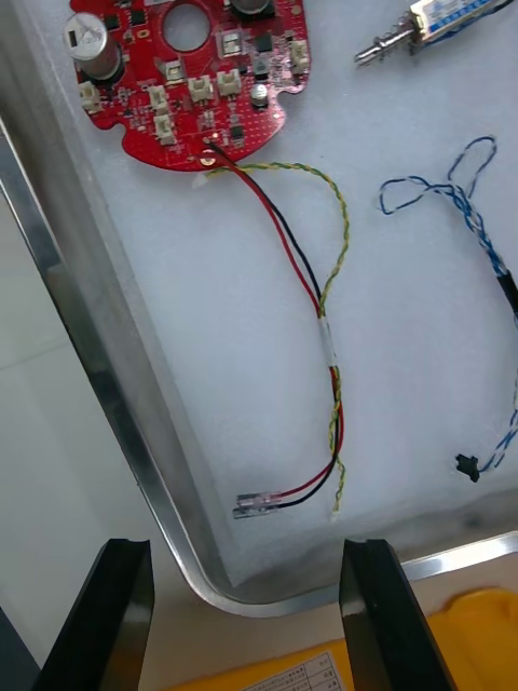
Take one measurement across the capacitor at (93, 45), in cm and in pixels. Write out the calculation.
Actual size ≈ 1.6 cm
Opposite edges: (74, 59), (110, 34)
Size in the image = √((110 − 74)² + (59 − 34)²) = 44 px
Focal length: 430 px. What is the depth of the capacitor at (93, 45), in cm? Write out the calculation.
Distance = focal length × actual size / size in the image = 430 × 1.6 / 44 = 15.6 cm
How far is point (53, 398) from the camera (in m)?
0.215
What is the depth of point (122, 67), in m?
0.164
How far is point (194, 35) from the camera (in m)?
0.164
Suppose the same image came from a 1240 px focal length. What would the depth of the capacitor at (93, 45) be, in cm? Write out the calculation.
Distance = focal length × actual size / size in the image = 1240 × 1.6 / 44 = 45.1 cm
